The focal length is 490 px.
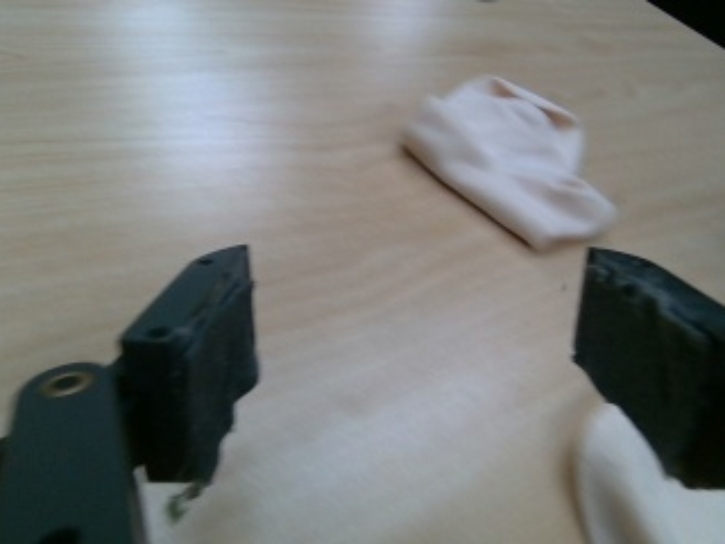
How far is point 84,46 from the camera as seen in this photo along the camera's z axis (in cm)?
23.6

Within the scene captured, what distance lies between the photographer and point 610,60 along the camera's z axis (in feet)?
1.282

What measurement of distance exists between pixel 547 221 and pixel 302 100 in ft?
0.433

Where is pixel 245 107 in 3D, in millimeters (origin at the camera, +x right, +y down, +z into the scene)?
(-55, -78, 232)

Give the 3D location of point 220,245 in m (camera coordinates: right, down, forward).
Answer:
(-0.050, -0.009, 0.175)

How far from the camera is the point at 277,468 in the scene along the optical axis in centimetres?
13.0

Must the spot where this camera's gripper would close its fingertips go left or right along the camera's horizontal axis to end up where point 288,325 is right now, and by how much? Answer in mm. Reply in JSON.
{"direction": "left", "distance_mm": 34}

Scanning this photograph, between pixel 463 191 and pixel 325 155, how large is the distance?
6.4cm

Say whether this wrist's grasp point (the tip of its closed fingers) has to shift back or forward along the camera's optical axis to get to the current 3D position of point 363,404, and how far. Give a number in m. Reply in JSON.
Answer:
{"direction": "forward", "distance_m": 0.034}

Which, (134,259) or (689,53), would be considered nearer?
(134,259)

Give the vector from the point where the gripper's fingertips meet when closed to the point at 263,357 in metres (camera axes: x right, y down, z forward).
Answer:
(-0.041, 0.018, 0.037)

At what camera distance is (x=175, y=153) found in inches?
7.91

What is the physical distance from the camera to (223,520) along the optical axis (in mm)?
119

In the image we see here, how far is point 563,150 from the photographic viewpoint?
261 millimetres

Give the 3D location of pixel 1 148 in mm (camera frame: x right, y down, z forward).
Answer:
(-133, -45, 181)

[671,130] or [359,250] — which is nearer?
[359,250]

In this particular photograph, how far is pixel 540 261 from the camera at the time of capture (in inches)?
8.20

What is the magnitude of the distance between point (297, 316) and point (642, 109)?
0.306 metres

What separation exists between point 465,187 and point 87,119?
6.37 inches

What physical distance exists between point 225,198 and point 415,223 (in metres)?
0.077

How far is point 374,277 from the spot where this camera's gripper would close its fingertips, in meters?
0.068

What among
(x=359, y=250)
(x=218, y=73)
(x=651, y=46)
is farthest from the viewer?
(x=651, y=46)

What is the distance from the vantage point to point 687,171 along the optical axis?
11.60 inches

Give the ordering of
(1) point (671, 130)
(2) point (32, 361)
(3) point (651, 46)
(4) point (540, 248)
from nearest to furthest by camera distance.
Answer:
(2) point (32, 361)
(4) point (540, 248)
(1) point (671, 130)
(3) point (651, 46)

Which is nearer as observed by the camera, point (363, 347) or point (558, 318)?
point (363, 347)

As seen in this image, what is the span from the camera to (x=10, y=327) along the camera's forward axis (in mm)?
138

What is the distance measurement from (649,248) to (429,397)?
150 millimetres
